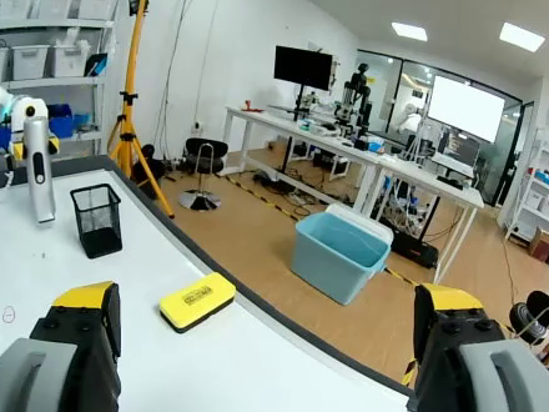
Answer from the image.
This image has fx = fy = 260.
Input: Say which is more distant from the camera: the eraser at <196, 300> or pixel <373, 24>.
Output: Pixel <373, 24>, by depth.
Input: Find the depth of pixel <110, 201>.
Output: 39.9 centimeters.
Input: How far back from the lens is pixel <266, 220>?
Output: About 216.7 centimeters.
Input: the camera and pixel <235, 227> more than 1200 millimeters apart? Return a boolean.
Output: true
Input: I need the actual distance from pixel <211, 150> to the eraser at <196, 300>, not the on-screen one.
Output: Estimated: 157.7 centimeters.
